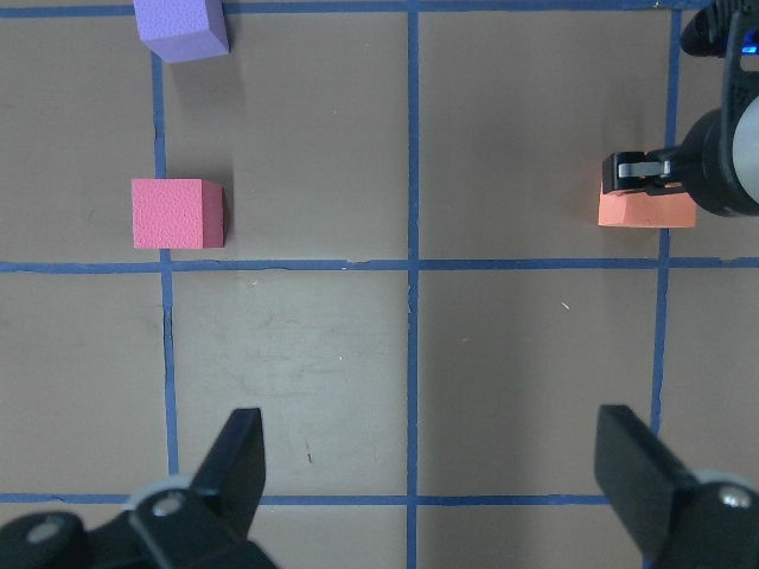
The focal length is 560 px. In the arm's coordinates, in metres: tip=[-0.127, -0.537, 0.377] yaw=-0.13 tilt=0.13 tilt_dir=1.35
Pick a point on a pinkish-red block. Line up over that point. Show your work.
Pinkish-red block: at (178, 213)
Going straight down, the gripper lands at: (406, 291)
Gap right in the image: about -0.192 m
Gap up in the image: about 0.075 m
Image right, in the arm's axes = (cos(yaw), sin(yaw)) = (cos(-0.13), sin(-0.13)) = (0.992, -0.130)
Image up, in the arm's axes = (-sin(yaw), cos(yaw)) = (0.130, 0.992)
Move = gap right * image right + gap up * image up = -0.192 * (0.992, -0.130) + 0.075 * (0.130, 0.992) = (-0.181, 0.099) m
New position = tip + move = (-0.127, -0.537) + (-0.181, 0.099) = (-0.308, -0.438) m
Distance to move = sqrt((-0.181)^2 + 0.099^2) = 0.206 m
Lined up to begin with (within 0.02 m)? 0.206 >= 0.02, so no
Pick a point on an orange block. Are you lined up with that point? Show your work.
Orange block: at (633, 210)
Going straight down, the gripper lands at: (406, 291)
Gap right in the image: about 0.191 m
Gap up in the image: about 0.070 m
Image right, in the arm's axes = (cos(yaw), sin(yaw)) = (cos(-0.13), sin(-0.13)) = (0.992, -0.130)
Image up, in the arm's axes = (-sin(yaw), cos(yaw)) = (0.130, 0.992)
Move = gap right * image right + gap up * image up = 0.191 * (0.992, -0.130) + 0.070 * (0.130, 0.992) = (0.199, 0.045) m
New position = tip + move = (-0.127, -0.537) + (0.199, 0.045) = (0.072, -0.492) m
Distance to move = sqrt(0.199^2 + 0.045^2) = 0.204 m
Lined up (within 0.02 m)? 0.204 >= 0.02, so no
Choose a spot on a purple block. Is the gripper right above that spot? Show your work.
Purple block: at (183, 30)
Going straight down, the gripper lands at: (406, 291)
Gap right in the image: about -0.179 m
Gap up in the image: about 0.224 m
Image right, in the arm's axes = (cos(yaw), sin(yaw)) = (cos(-0.13), sin(-0.13)) = (0.992, -0.130)
Image up, in the arm's axes = (-sin(yaw), cos(yaw)) = (0.130, 0.992)
Move = gap right * image right + gap up * image up = -0.179 * (0.992, -0.130) + 0.224 * (0.130, 0.992) = (-0.148, 0.245) m
New position = tip + move = (-0.127, -0.537) + (-0.148, 0.245) = (-0.275, -0.292) m
Distance to move = sqrt((-0.148)^2 + 0.245^2) = 0.286 m
Lined up (within 0.02 m)? 0.286 >= 0.02, so no
